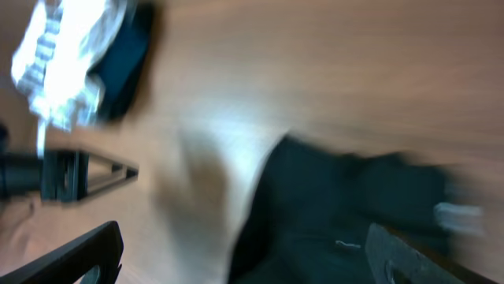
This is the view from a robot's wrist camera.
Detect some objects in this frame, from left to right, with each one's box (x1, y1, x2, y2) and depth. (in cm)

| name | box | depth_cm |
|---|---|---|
| black cloth | [89, 3, 154, 121] | 49.9 |
| black cloth | [228, 137, 449, 284] | 30.1 |

